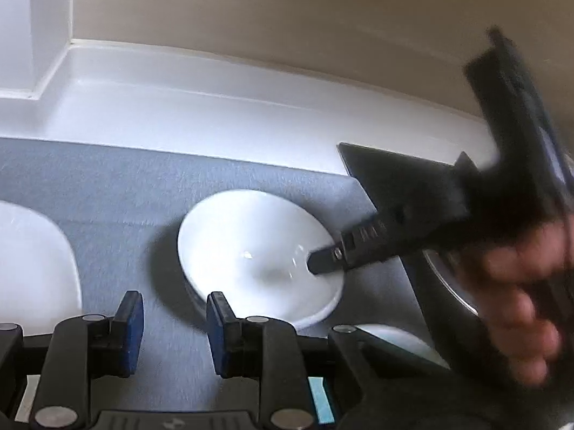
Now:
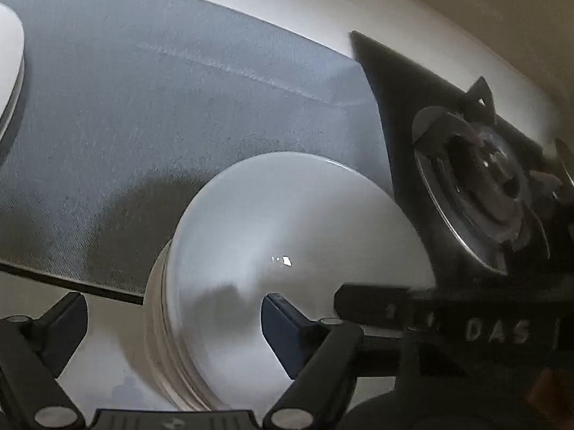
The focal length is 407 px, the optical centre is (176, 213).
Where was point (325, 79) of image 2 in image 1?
[332, 208]
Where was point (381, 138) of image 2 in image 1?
hidden
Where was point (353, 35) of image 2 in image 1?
[341, 146]
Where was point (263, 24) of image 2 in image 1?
[265, 167]
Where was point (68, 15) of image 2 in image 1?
[89, 200]
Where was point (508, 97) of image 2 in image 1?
[484, 150]
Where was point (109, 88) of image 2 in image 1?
[153, 275]
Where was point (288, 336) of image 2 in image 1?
on the gripper
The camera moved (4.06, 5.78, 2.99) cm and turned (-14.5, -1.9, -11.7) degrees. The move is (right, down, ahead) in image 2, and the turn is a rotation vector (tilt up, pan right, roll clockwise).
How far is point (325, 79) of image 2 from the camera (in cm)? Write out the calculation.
Same point in image 1: (332, 208)
Lens distortion: too large to triangulate
Estimated depth ~ 35.0 cm
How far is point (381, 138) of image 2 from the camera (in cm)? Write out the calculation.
Same point in image 1: hidden, so can't triangulate
Estimated depth ~ 30.8 cm
